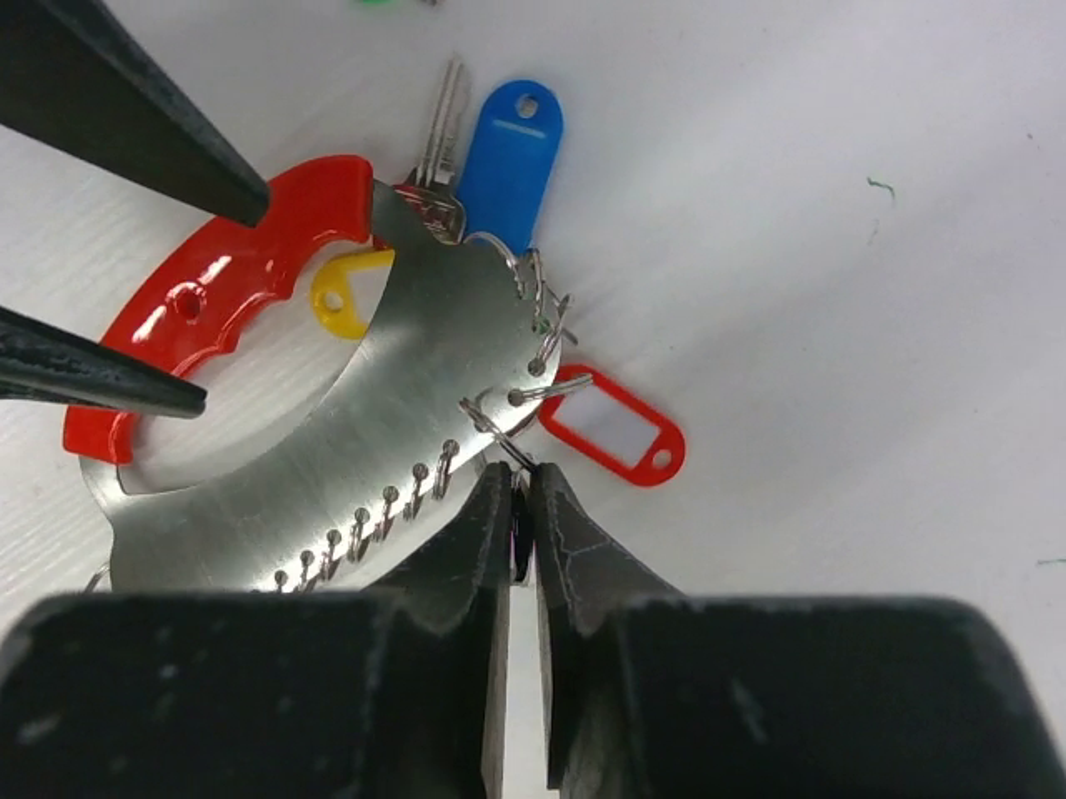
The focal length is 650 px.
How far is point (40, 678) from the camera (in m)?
0.033
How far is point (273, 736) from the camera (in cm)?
3.0
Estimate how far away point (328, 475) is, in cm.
17.4
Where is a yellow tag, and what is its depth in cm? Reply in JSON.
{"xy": [335, 308], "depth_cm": 17.6}
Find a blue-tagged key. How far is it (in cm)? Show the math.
Location: (502, 190)
Edge pixels: (489, 232), (533, 82)
Apparent span = sqrt((533 - 489)^2 + (232 - 82)^2) = 156 px
Physical span: about 3.9 cm
Depth = focal length * physical span / apparent span = 650 * 3.9 / 156 = 16.2 cm
